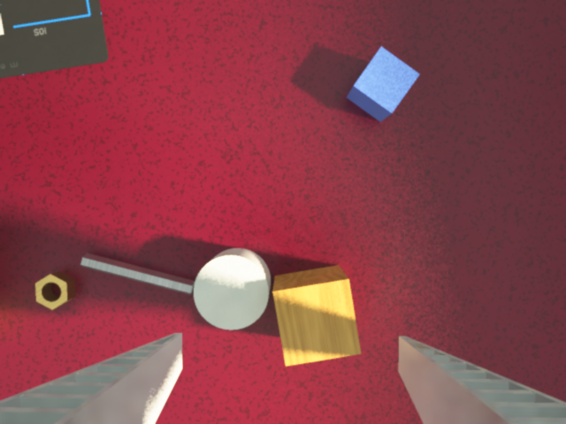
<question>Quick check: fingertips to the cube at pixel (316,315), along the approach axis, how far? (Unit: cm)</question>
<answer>0.9 cm</answer>
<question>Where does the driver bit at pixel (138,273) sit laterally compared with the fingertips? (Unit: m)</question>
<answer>left by 0.078 m</answer>
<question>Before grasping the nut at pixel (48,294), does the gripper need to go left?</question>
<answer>yes</answer>
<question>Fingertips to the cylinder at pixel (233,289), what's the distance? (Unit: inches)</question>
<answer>1.5 in</answer>
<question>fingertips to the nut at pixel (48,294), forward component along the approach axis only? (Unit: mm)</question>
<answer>38 mm</answer>
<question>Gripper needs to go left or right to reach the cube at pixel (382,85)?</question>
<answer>right</answer>
